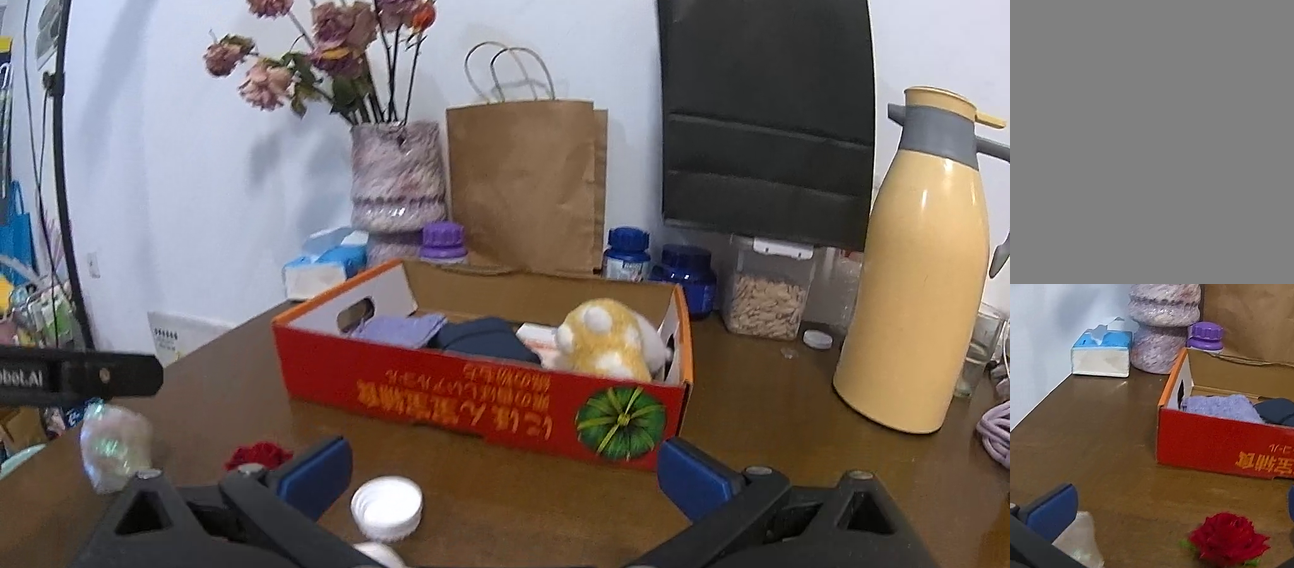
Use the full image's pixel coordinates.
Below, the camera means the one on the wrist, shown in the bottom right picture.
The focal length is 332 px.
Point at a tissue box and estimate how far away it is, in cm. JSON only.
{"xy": [1102, 352], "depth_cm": 55.0}
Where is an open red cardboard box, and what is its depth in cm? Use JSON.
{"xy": [1275, 458], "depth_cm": 33.7}
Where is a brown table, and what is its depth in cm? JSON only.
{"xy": [1106, 446], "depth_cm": 38.3}
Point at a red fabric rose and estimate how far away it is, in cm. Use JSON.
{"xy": [1228, 538], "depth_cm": 23.3}
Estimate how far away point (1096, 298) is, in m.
0.672
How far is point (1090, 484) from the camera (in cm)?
31.8
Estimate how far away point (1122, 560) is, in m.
0.239
